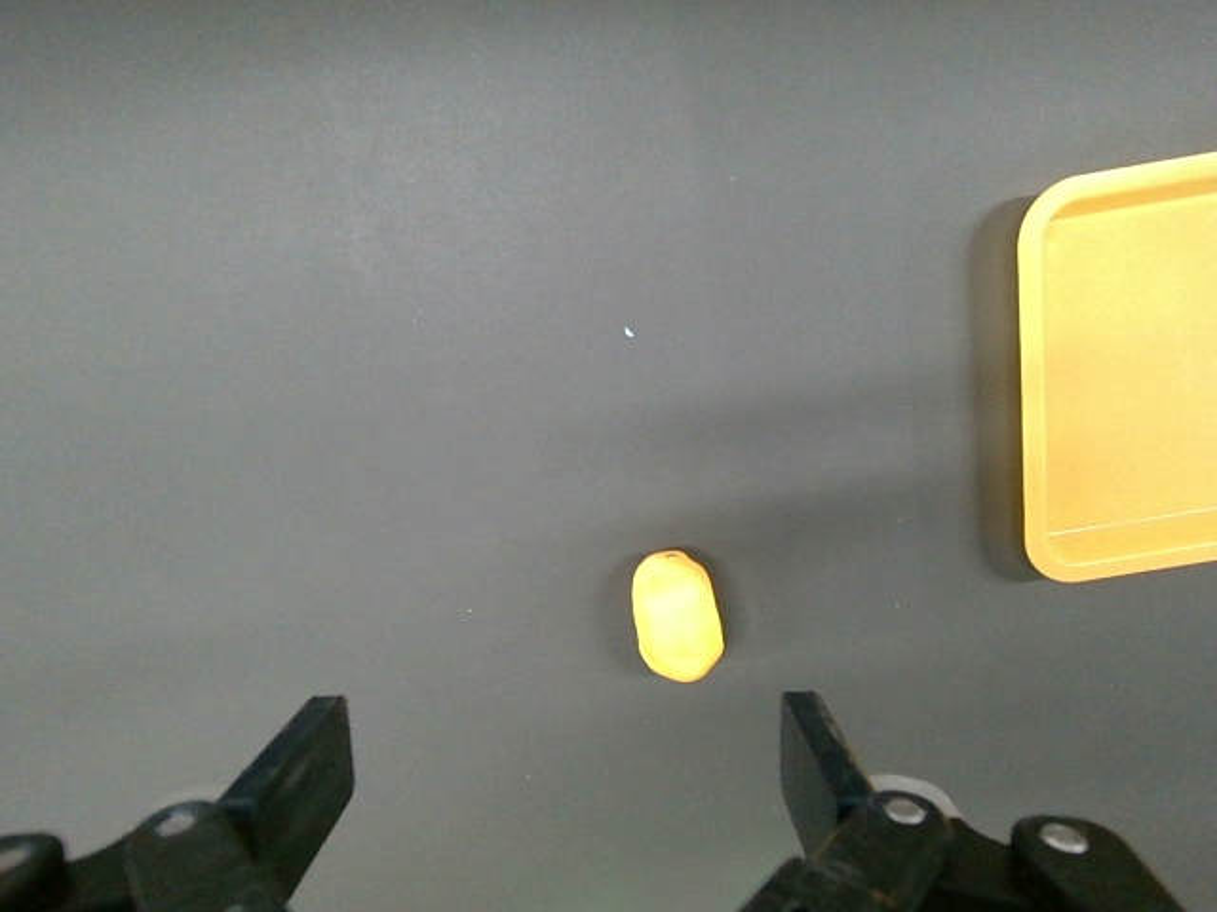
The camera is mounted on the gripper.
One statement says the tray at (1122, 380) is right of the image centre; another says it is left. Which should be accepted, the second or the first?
The first.
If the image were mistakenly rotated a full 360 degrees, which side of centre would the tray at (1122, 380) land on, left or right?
Right.
